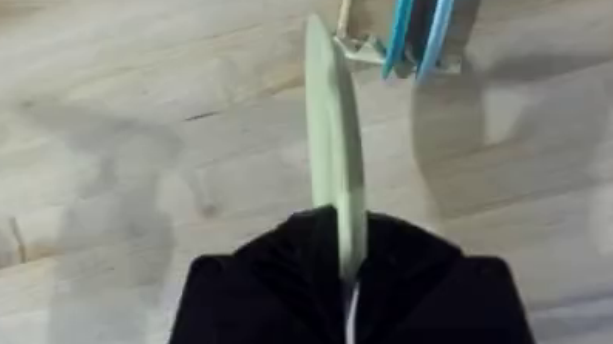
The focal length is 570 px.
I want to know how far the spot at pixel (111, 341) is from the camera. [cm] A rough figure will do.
54 centimetres
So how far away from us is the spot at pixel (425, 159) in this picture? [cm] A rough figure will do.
46 centimetres
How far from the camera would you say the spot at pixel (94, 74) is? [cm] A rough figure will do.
54 centimetres
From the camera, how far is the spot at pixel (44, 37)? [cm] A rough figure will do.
55 centimetres
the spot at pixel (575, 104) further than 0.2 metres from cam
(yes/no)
Yes
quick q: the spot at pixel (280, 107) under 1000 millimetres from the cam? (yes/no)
Yes
